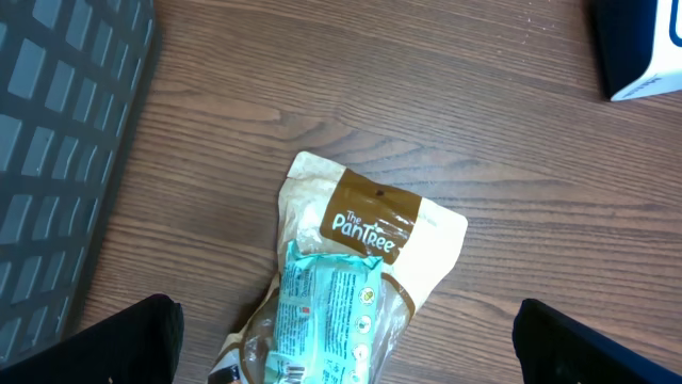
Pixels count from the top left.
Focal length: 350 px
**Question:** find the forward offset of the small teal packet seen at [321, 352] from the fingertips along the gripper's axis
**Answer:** 103 mm

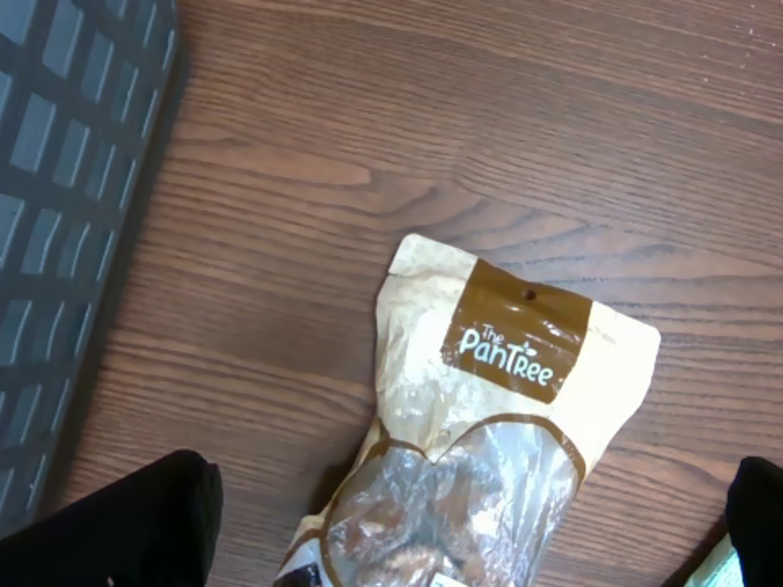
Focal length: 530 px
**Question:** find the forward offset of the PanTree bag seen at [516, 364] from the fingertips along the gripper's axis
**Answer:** 161 mm

